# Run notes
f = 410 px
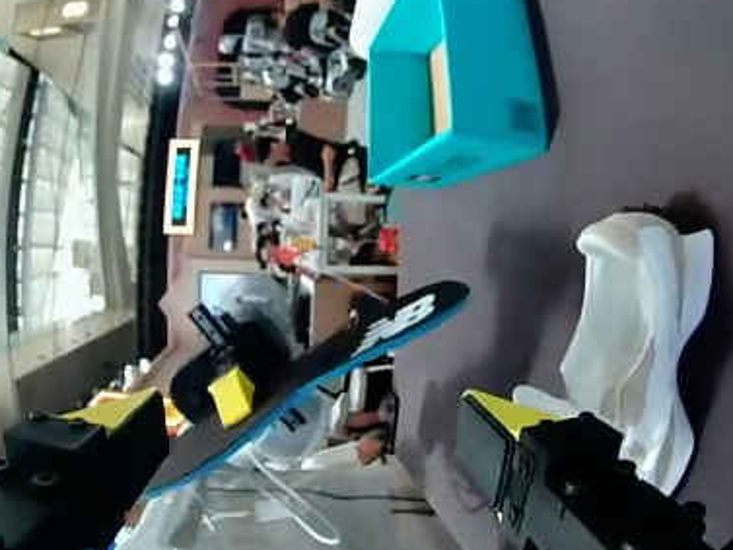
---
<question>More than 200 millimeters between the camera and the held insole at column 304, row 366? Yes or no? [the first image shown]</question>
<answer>Yes.</answer>
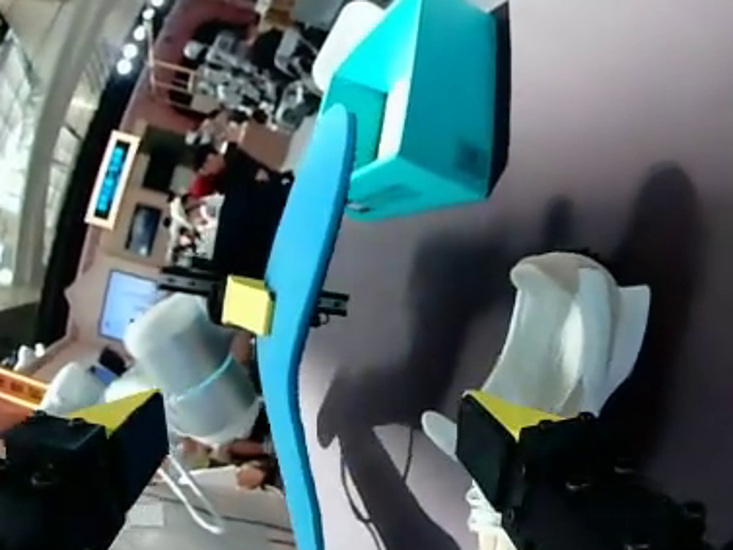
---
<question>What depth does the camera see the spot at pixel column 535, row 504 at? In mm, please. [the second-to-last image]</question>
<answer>70 millimeters.</answer>
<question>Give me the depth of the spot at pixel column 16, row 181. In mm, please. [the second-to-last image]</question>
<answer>4212 millimeters.</answer>
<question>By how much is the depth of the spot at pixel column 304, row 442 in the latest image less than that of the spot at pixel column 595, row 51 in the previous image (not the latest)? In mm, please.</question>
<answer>175 millimeters.</answer>
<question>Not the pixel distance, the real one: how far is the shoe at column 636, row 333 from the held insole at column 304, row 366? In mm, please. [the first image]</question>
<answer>290 millimeters.</answer>
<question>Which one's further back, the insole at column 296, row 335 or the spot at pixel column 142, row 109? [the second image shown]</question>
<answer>The spot at pixel column 142, row 109.</answer>
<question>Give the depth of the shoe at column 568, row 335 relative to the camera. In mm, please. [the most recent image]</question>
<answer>317 millimeters.</answer>
